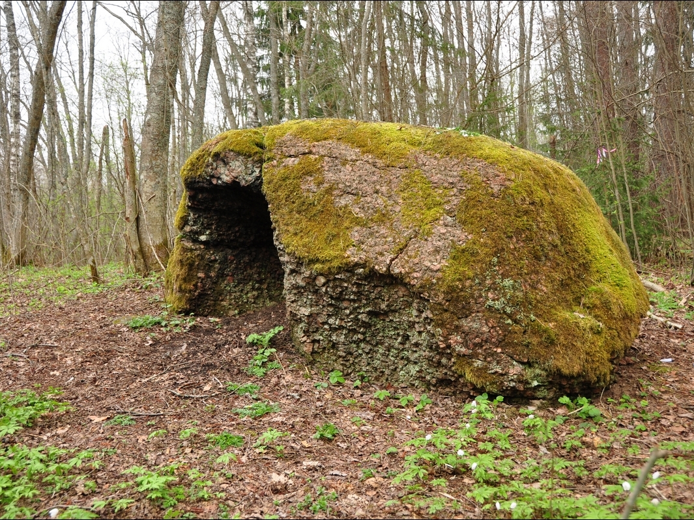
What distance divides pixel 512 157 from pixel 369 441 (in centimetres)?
296

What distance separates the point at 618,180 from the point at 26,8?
18613 mm

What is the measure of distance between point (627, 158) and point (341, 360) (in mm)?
7109

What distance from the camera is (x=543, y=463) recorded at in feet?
10.3

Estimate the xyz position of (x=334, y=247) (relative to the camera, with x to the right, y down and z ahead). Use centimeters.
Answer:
(-12, -12, 445)

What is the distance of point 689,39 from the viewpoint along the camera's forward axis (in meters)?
7.32

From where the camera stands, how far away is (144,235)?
7858 millimetres

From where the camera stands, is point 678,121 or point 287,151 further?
point 678,121

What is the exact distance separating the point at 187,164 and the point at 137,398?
8.73 feet

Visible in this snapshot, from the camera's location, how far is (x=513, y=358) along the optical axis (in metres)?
3.87

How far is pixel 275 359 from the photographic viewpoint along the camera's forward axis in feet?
16.0

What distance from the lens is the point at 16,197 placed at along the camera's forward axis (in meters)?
10.3

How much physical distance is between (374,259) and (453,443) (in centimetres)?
169

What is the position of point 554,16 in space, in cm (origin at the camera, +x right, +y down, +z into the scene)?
(563, -662, 1264)

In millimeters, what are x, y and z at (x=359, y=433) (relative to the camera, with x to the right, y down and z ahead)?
(99, 1388, 3721)

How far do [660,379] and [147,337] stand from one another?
5.16 metres

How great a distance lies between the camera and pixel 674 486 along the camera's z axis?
2591 mm

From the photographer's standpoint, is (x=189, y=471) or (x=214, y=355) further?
(x=214, y=355)

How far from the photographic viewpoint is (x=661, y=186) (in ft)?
28.0

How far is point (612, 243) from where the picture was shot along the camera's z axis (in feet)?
16.5

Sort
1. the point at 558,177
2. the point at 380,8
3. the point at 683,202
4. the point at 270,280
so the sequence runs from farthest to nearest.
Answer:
1. the point at 380,8
2. the point at 683,202
3. the point at 270,280
4. the point at 558,177

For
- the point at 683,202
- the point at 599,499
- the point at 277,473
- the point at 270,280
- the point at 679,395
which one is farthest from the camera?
the point at 683,202

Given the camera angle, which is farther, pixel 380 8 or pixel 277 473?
pixel 380 8
